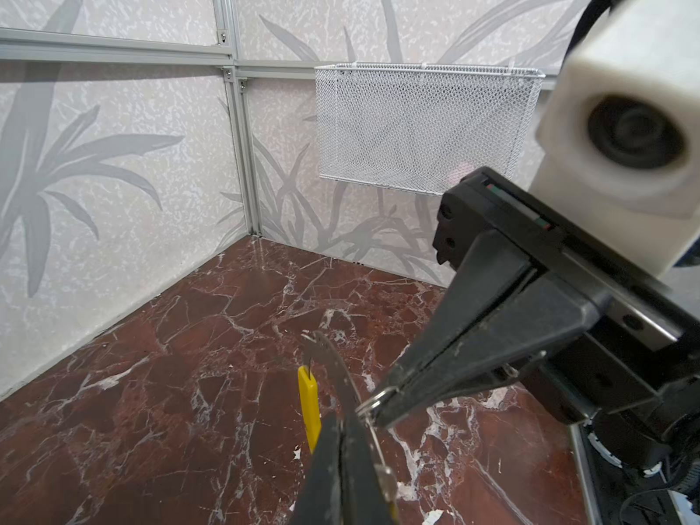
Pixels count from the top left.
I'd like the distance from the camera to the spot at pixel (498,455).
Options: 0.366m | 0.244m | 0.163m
0.366m
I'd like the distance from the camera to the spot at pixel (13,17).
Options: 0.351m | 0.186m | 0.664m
0.351m
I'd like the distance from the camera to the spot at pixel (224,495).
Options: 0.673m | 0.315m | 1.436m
0.315m
